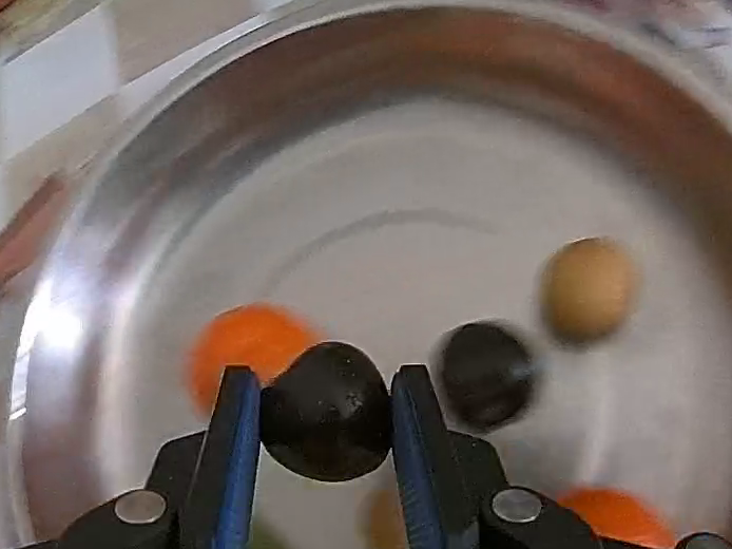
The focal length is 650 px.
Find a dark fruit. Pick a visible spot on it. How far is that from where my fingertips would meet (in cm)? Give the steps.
Where the fingertips would meet: at (323, 397), depth: about 12.9 cm
Dark fruit: at (327, 410), depth: about 11.8 cm
Ahead = object depth - fingertip depth = 11.8 - 12.9 = -1.1 cm
Right of the fingertips: about 0.1 cm
Down from the fingertips: about -0.1 cm
Distance = sqrt(ahead^2 + right^2 + down^2) = sqrt((-1.1)^2 + 0.1^2 + (-0.1)^2) = 1.1 cm
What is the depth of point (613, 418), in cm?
15.1
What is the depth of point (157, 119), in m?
0.197
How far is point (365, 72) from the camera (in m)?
0.199
